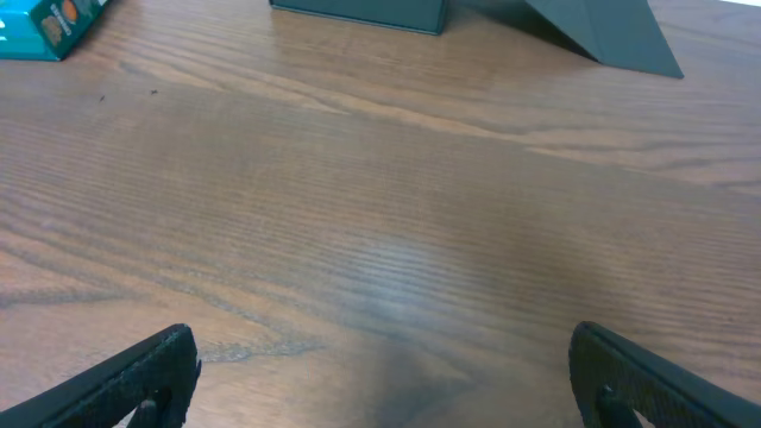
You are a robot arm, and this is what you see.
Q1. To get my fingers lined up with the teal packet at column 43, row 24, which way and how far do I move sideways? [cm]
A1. About 26.2 centimetres left.

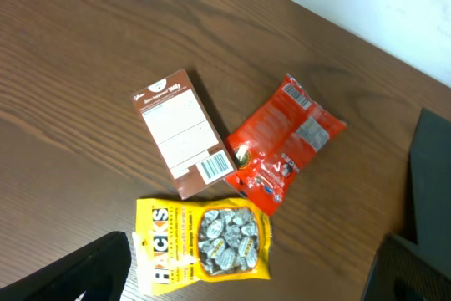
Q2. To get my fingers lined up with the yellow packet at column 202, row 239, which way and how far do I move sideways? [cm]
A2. About 6.1 centimetres left.

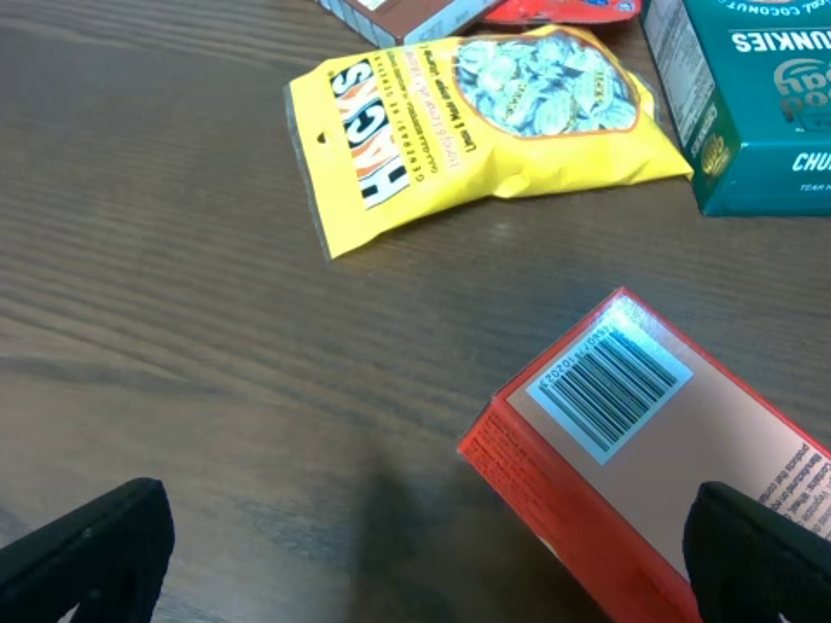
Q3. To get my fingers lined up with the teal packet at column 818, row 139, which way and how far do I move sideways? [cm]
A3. About 14.9 centimetres right.

